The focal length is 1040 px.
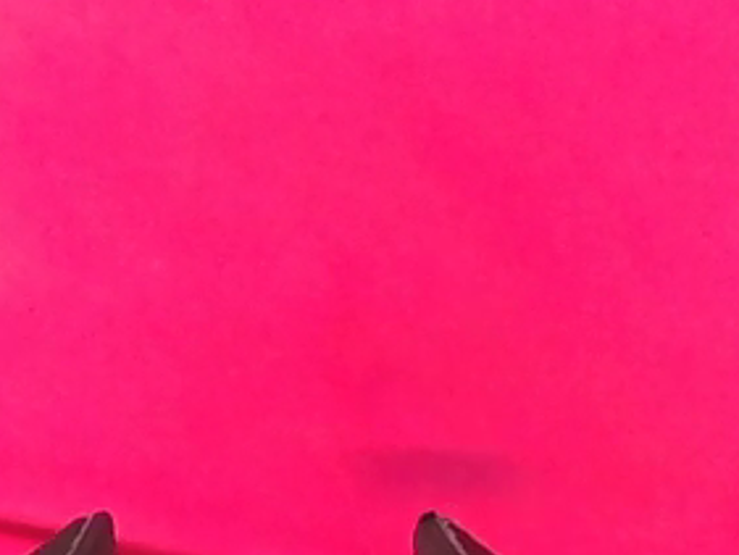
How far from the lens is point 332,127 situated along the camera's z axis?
181 millimetres

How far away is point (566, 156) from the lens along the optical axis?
178 millimetres

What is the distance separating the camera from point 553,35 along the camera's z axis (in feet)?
0.574

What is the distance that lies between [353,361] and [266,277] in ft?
0.072

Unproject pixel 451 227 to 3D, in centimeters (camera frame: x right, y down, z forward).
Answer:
(1.4, -0.8, 18.2)

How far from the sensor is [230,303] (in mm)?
189

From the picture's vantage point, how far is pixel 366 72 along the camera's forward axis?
17.9 cm

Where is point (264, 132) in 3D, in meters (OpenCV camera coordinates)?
(-0.018, -0.025, 0.183)

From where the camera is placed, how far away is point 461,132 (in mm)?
179

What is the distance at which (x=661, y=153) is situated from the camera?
6.95 inches

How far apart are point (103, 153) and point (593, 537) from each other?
11.3 centimetres

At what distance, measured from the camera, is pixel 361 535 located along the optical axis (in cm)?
19.6

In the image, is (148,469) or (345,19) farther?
(148,469)

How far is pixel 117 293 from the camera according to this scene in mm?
191

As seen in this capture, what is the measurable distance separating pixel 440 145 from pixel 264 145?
0.030 m

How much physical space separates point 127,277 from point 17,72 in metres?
0.041

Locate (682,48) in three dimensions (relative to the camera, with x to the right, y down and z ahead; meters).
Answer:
(0.049, -0.035, 0.173)

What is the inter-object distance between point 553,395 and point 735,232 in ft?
0.131

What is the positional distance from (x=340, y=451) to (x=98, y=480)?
5.0cm
